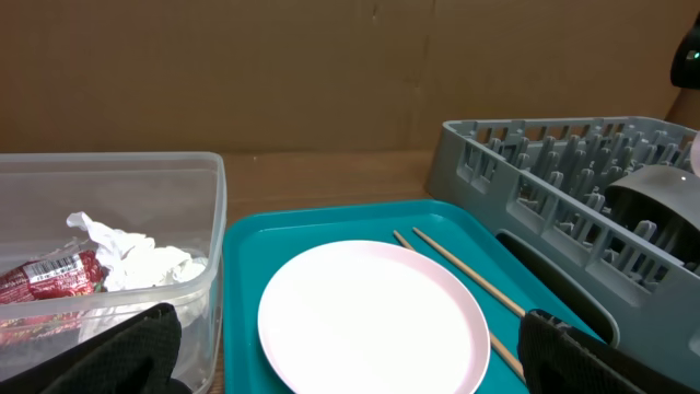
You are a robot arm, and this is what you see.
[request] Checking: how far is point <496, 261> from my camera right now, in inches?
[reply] Estimated at 15.7in.
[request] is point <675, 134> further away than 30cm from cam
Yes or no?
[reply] Yes.
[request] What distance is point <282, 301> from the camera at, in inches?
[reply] Close to 11.8in.
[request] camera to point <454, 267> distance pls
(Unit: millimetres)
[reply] The camera is 384mm from point <454, 267>.
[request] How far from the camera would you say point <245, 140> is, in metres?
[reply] Close to 0.593m.
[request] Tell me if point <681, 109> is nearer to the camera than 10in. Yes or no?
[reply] No.
